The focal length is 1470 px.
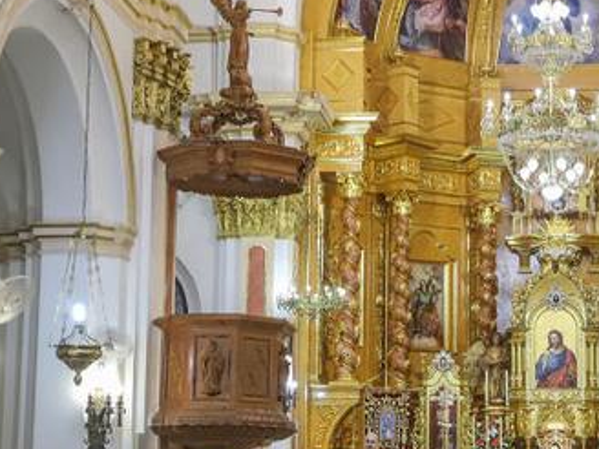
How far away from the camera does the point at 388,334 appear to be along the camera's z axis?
22538 millimetres

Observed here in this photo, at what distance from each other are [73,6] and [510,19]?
41.1 ft

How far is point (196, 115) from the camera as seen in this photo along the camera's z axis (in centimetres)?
1213

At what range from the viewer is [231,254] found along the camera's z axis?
1938 centimetres

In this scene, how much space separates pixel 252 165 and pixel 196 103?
20.6 ft

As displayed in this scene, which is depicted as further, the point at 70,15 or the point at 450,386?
the point at 450,386

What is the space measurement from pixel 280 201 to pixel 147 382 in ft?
20.9

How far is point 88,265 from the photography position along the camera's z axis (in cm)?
1306

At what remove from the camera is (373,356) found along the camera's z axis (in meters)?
22.4

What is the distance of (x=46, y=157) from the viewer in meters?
13.2

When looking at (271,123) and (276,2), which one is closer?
(271,123)

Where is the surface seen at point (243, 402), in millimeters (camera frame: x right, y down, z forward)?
(-432, 1396, 11608)

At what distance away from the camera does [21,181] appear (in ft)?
45.9

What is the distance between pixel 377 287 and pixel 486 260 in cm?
195

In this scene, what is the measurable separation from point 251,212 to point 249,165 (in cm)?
749

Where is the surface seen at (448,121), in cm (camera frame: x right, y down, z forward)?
(239, -166, 2363)

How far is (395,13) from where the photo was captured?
22934 mm

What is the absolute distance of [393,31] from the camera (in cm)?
2299

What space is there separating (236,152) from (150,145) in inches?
80.2

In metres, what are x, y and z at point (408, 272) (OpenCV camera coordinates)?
(1.69, 0.75, 22.85)
